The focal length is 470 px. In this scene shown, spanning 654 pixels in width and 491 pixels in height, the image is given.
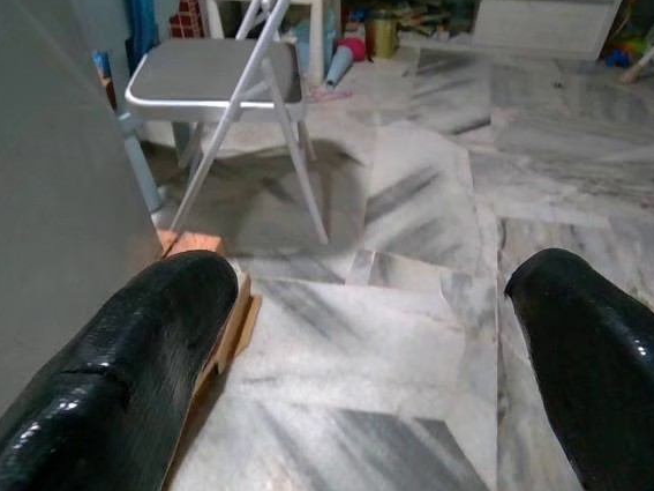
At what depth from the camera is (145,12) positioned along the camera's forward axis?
1045 mm

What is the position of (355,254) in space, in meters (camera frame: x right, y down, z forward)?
(0.071, 0.023, 1.161)

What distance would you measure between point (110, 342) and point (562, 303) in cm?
7.4

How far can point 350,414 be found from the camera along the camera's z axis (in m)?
0.873

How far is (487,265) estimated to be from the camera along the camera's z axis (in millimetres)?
1138

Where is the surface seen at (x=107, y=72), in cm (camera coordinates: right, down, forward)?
(-50.1, -39.5, 107.1)

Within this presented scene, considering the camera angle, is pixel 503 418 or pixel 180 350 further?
pixel 503 418

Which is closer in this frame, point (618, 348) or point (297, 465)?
point (618, 348)

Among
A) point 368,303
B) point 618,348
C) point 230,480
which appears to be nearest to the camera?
point 618,348

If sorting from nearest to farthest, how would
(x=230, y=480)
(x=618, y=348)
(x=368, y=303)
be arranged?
(x=618, y=348) < (x=230, y=480) < (x=368, y=303)

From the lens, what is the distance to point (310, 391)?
0.904 m

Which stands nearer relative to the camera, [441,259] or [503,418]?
[503,418]

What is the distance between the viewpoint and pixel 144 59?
107.5cm

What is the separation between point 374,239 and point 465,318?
1.017 feet

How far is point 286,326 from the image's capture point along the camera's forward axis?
3.309ft

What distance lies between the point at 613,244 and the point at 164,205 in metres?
1.202

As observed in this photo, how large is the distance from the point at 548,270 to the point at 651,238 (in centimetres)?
139.1

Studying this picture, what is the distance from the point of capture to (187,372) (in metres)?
0.083

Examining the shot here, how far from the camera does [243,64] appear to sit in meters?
1.060

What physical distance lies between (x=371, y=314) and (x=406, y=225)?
31.7 cm

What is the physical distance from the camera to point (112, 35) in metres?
1.012

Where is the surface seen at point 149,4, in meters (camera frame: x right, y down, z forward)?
(-0.398, -0.540, 1.049)

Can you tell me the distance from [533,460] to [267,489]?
0.464 m
